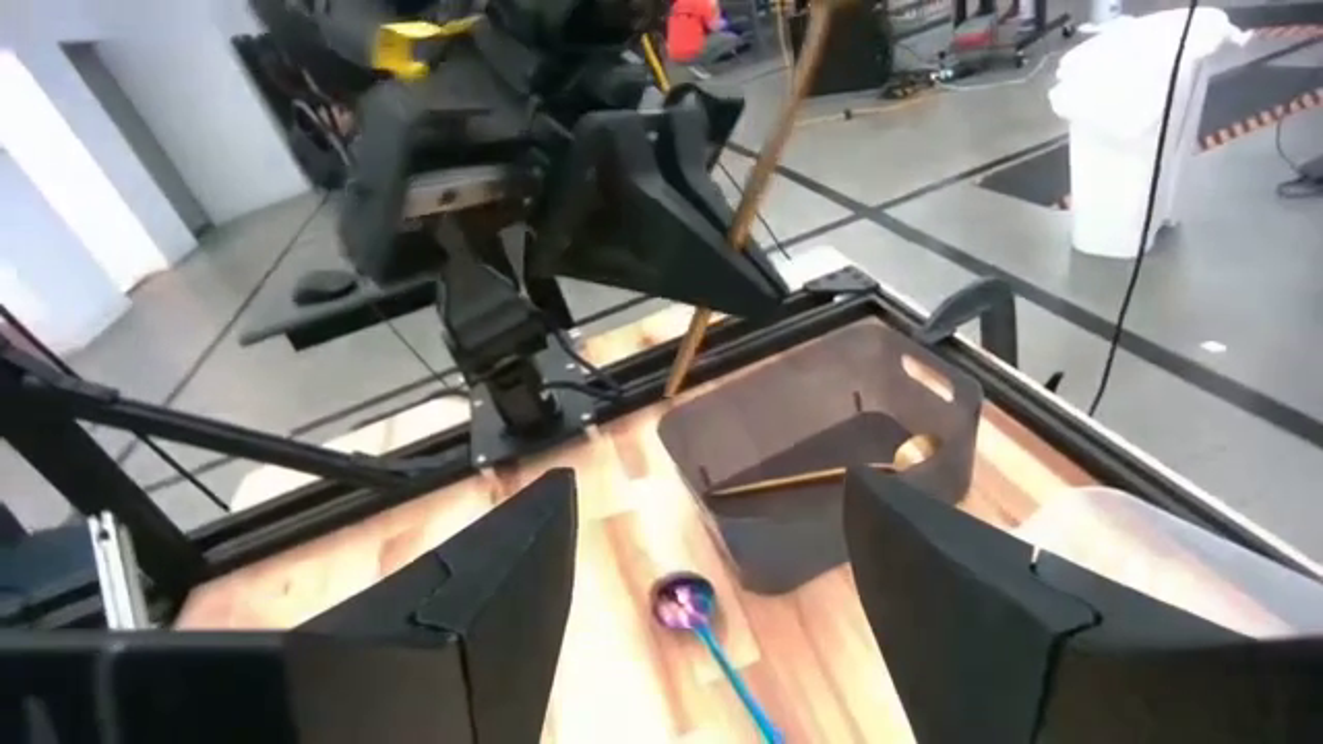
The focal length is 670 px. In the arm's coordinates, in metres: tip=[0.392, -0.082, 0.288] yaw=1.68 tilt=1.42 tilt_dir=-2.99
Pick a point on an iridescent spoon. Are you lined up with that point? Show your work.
Iridescent spoon: at (683, 592)
Spot straight below the gripper: below the picture
Gap right in the picture ≈ -0.074 m
Gap up in the picture ≈ 0.243 m
Picture right, in the arm's axes = (cos(yaw), sin(yaw)) = (cos(1.68), sin(1.68)) = (-0.109, 0.994)
Picture up, in the arm's axes = (-sin(yaw), cos(yaw)) = (-0.994, -0.109)
Move = gap right × picture right + gap up × picture up = -0.074 × (-0.109, 0.994) + 0.243 × (-0.994, -0.109) = (-0.233, -0.100) m
Target = tip + move = (0.392, -0.082) + (-0.233, -0.100) = (0.159, -0.182) m
Distance to move = √((-0.233)² + (-0.100)²) = 0.254 m
Lined up (within 0.02 m)? 0.254 ≥ 0.02, so no
